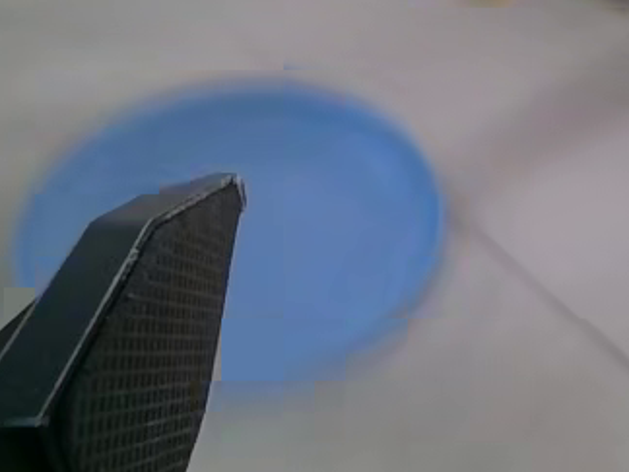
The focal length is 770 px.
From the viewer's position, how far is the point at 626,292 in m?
0.362

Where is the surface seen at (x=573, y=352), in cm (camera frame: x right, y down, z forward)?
(11.7, 5.3, 34.0)

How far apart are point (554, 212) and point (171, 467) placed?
1.164 feet

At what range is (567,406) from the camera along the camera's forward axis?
0.322 meters

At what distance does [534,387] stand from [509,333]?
2.9 centimetres

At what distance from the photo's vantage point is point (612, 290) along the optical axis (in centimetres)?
36.3

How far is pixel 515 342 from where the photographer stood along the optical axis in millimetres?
345

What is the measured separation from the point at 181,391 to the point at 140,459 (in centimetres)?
1.0

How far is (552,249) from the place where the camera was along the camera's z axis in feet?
1.257

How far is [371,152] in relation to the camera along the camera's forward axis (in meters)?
0.419

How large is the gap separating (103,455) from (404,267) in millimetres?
301

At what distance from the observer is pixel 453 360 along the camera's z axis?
0.339 m

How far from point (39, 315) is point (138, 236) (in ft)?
0.040

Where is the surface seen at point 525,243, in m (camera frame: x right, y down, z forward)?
(0.109, 0.004, 0.388)

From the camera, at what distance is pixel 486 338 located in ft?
1.138

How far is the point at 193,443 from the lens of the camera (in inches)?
3.43

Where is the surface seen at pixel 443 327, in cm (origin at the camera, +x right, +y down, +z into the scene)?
(5.9, 4.1, 35.1)
